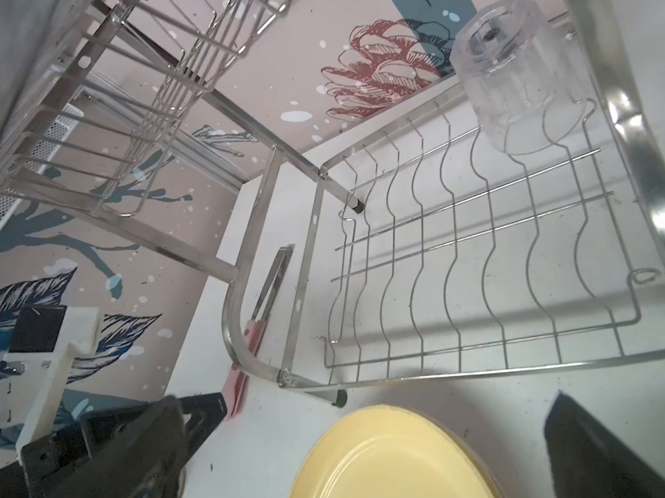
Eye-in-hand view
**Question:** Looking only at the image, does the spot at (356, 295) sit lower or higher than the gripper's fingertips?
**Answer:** In the image, the spot at (356, 295) appears higher than the gripper's fingertips.

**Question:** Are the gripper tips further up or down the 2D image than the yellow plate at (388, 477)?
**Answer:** The gripper tips are further up in the 2D image.

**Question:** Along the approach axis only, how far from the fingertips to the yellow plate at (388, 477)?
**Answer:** About 10.2 centimeters, forward only.

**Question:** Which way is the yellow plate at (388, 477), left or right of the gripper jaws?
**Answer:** My answer: right.

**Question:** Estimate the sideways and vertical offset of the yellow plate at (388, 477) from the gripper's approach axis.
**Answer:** Move 1.9 centimeters right and 21.6 centimeters down.

